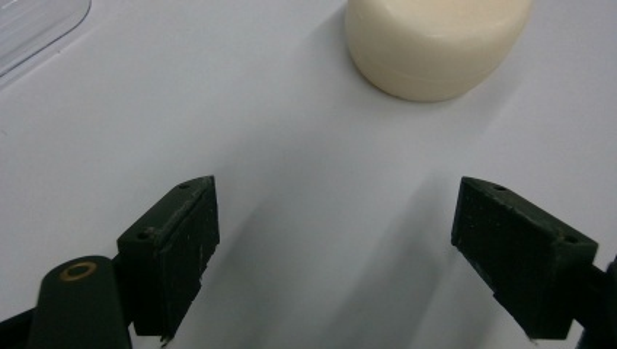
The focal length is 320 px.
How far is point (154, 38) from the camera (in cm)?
15.7
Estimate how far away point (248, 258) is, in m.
0.12
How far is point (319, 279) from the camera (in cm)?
11.5
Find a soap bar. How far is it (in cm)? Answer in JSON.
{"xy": [438, 44], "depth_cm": 10.5}
